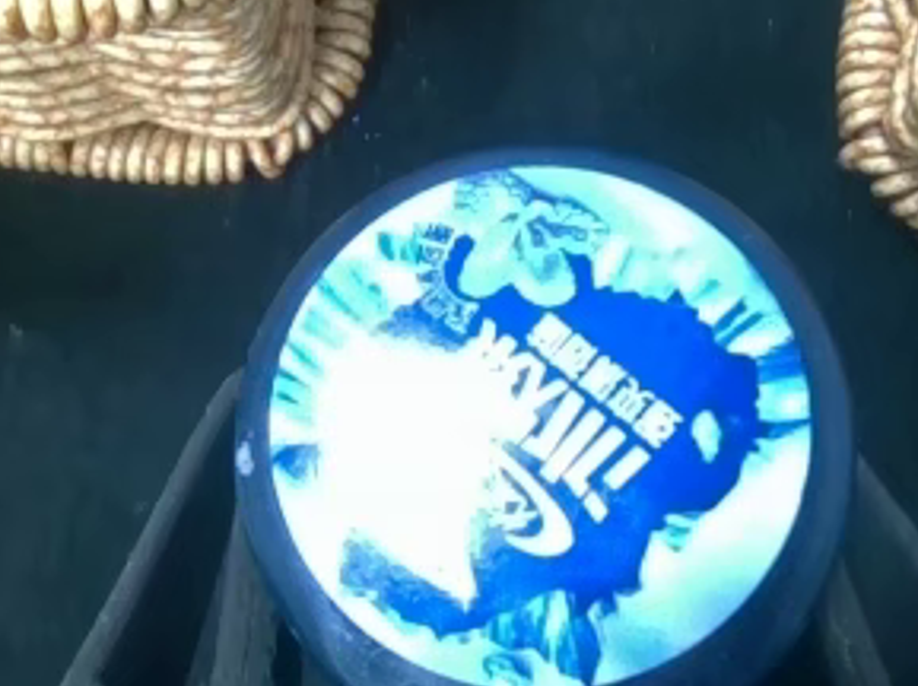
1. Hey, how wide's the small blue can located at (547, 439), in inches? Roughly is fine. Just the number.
2
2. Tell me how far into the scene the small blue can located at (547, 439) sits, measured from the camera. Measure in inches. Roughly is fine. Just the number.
3
